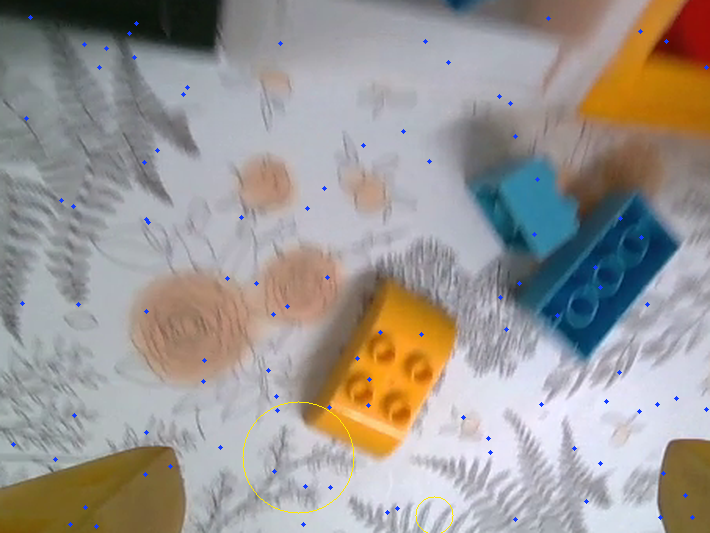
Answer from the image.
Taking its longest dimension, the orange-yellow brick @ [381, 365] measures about 6 centimetres.
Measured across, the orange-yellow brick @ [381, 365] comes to 4 centimetres.
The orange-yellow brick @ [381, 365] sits 22 centimetres from the camera.
